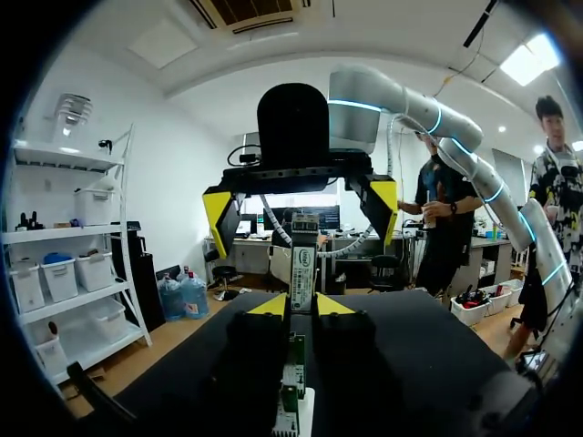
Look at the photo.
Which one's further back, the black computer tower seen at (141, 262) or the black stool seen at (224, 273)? The black stool
